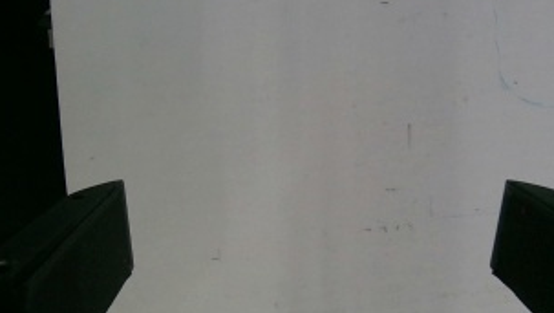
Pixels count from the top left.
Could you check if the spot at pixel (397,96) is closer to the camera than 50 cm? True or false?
True.
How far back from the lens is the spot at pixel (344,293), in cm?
27.6 cm.
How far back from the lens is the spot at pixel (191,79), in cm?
Roughly 27.1 cm from the viewpoint.
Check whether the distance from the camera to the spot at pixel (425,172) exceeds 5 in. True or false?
True.
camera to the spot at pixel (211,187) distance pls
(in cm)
I'd say 27.3 cm.
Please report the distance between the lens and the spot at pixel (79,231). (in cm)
It's 7.4 cm away.
